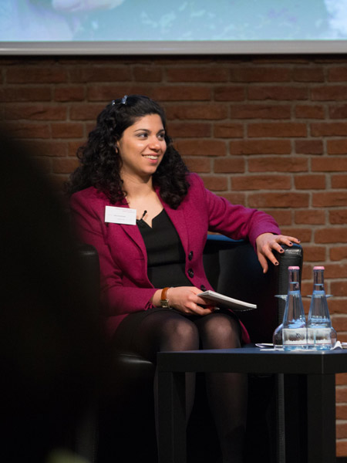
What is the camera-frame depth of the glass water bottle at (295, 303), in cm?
752.7
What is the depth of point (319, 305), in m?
7.50
